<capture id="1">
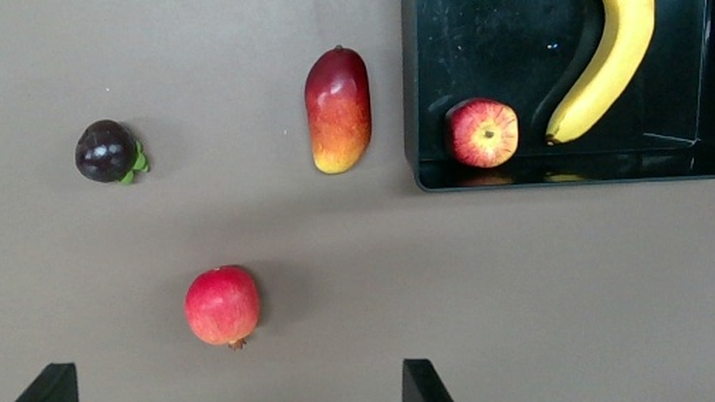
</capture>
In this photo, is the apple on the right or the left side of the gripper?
right
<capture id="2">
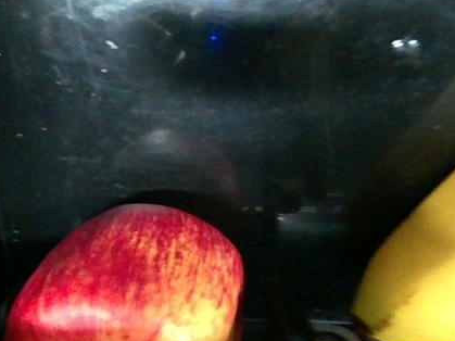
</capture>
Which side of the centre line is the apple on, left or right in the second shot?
left
